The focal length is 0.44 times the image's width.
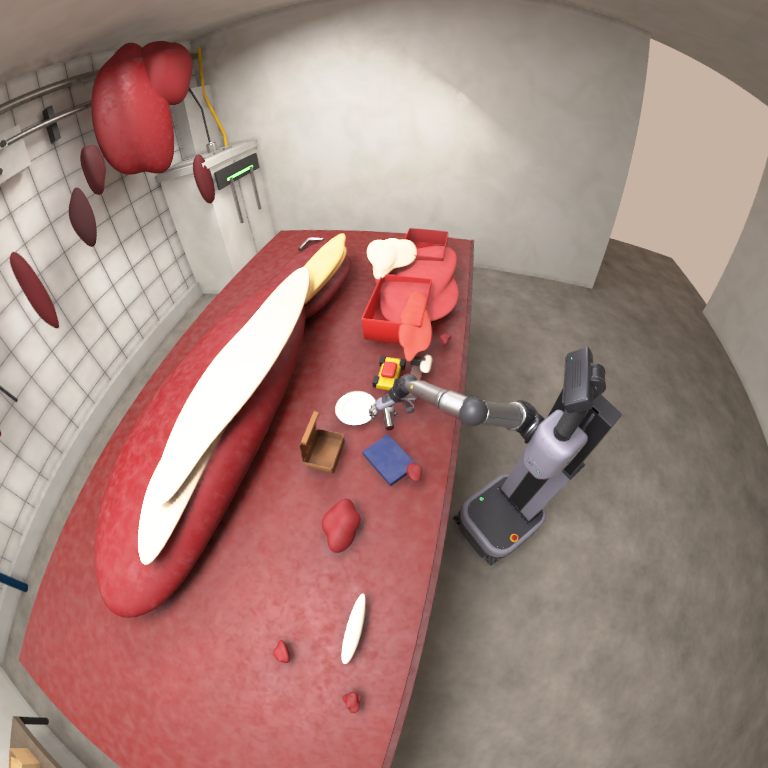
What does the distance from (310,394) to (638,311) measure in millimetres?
3997

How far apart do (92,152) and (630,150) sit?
4.766m

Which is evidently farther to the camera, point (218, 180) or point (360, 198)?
point (360, 198)

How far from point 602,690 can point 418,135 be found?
472.4 cm

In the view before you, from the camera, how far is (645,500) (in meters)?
1.865

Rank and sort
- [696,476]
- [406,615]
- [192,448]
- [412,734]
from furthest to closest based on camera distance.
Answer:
1. [696,476]
2. [412,734]
3. [192,448]
4. [406,615]

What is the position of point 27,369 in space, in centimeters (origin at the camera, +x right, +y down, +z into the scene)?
(-289.8, -11.8, 165.6)

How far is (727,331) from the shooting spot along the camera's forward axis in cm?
278.8

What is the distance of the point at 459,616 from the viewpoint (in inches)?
61.40

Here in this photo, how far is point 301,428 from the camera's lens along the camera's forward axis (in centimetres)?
141.5

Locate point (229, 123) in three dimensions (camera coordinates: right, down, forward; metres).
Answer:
(-1.831, -3.087, 2.889)

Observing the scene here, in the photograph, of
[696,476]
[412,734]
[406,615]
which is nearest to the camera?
[406,615]

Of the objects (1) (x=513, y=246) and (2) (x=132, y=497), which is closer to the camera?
(2) (x=132, y=497)

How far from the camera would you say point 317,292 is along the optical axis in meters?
1.841

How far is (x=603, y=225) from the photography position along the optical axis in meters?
2.930

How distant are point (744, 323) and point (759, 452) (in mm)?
1671

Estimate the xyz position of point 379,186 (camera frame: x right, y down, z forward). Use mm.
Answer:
(-50, -2187, 3321)

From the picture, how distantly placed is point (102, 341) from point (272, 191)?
262.6 centimetres

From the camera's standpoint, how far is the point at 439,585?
1691 mm

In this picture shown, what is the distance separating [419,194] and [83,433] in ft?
13.798

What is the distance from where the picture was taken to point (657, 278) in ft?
12.653

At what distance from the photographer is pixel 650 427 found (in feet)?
7.405

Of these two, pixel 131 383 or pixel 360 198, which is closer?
pixel 131 383
